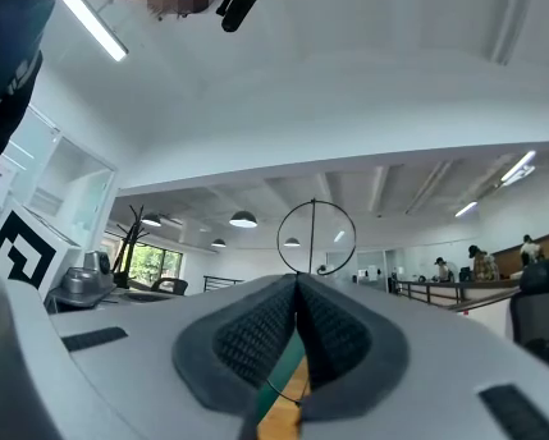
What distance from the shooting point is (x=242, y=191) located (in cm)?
481.4

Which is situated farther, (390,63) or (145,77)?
(145,77)

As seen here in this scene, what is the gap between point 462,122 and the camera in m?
1.05

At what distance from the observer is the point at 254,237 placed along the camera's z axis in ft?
21.03

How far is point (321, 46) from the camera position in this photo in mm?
1619

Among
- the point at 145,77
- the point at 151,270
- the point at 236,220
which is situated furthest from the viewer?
the point at 151,270

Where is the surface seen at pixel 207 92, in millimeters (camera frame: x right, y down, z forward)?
(-980, -1731, 2289)

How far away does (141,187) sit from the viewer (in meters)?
2.27

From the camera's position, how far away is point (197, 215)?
570.7cm

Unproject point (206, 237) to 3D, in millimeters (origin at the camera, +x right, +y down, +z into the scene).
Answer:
(-2142, 579, 6123)

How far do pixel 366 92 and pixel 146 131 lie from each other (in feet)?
10.59

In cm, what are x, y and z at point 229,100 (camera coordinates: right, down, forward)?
(-58.7, -144.5, 208.0)

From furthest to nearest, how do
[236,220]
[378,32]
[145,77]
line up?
[236,220], [145,77], [378,32]

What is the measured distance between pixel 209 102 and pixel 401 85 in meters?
2.31

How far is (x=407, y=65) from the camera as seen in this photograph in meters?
1.35

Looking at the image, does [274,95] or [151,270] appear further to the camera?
[151,270]

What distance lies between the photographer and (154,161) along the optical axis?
90.95 inches

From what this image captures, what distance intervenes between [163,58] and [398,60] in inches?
114.06

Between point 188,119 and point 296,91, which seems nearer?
point 296,91

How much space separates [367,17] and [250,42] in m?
1.36

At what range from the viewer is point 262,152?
1.67 metres

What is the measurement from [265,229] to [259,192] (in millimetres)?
1809

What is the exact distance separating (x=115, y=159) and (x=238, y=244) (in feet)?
15.11
